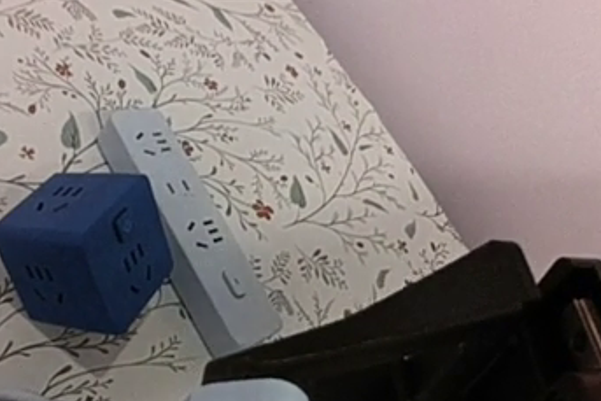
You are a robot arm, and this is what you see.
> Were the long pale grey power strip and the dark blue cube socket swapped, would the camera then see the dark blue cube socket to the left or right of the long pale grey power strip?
right
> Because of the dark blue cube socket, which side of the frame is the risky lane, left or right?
left
